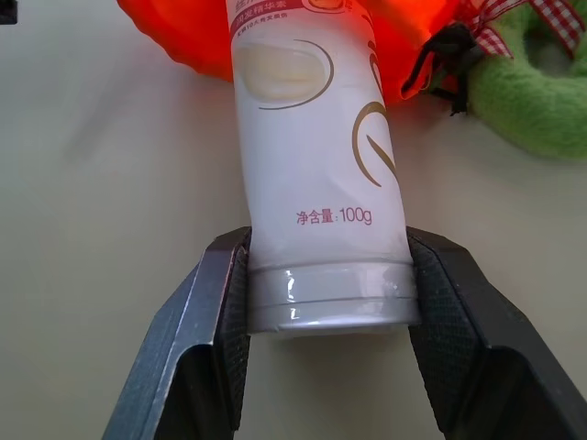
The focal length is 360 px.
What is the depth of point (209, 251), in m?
0.083
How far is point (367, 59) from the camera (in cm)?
10.4
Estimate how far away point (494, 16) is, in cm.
12.6
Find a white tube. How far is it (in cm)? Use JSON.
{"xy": [331, 260], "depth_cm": 7.7}
